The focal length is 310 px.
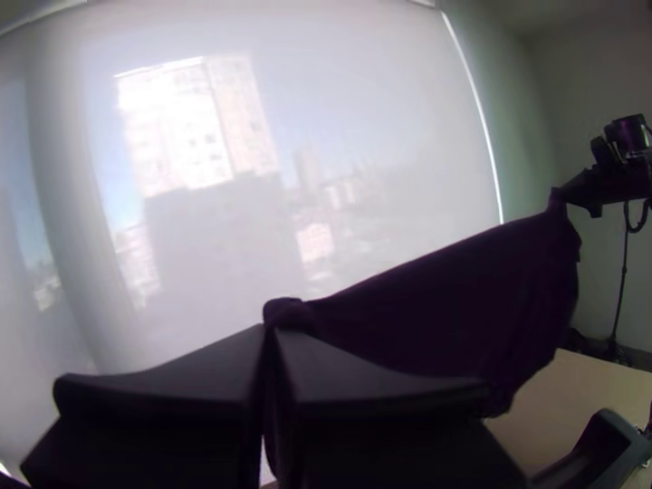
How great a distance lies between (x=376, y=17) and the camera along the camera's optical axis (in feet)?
2.510

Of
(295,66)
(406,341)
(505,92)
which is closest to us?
(406,341)

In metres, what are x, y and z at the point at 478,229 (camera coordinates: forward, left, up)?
(1.022, -0.549, 0.054)

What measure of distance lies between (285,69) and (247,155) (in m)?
0.235

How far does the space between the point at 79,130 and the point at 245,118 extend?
349mm

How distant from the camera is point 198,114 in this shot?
1.818ft

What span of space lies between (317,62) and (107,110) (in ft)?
1.628

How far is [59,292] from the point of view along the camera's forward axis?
438 millimetres

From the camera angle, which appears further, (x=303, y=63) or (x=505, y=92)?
(x=505, y=92)

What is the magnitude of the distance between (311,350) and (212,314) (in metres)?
0.589

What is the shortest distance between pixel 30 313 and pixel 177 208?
0.395m

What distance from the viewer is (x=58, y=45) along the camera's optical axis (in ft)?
1.218

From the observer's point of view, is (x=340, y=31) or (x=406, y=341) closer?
(x=406, y=341)

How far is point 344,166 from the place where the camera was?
2.391ft

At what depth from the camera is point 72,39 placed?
387 millimetres

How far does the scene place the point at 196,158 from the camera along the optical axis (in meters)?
0.561

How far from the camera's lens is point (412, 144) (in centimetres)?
83.7

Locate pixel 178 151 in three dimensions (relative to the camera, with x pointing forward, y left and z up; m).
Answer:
(0.542, 0.281, 0.185)

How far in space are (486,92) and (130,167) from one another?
1.291 meters

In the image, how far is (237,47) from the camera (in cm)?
57.8

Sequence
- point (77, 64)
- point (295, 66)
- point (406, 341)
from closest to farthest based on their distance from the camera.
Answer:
point (406, 341)
point (77, 64)
point (295, 66)

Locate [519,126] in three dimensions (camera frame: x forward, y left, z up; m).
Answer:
(1.215, -0.955, 0.553)
